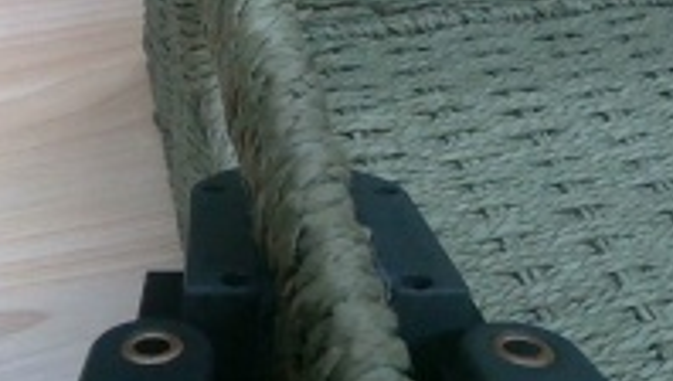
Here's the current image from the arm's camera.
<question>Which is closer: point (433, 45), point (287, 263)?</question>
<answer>point (287, 263)</answer>
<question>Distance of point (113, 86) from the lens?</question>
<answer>0.224 m</answer>
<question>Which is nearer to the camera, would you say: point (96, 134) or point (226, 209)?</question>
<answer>point (226, 209)</answer>
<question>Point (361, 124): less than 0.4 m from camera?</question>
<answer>yes</answer>
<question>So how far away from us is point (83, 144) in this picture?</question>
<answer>0.208 m</answer>
